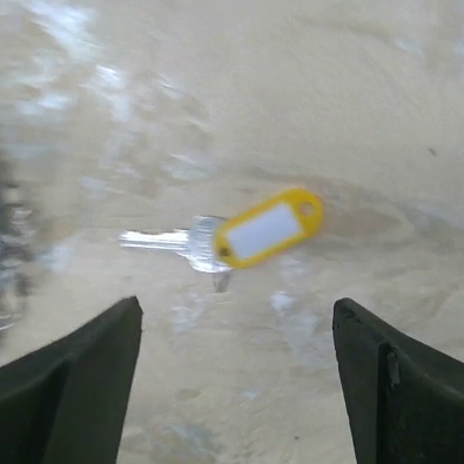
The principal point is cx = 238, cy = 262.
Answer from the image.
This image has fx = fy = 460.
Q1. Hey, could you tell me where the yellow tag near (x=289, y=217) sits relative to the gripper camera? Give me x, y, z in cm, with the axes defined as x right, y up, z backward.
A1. (2.1, 1.8, -19.2)

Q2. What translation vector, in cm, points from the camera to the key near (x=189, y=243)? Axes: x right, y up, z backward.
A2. (-2.1, 0.8, -20.4)

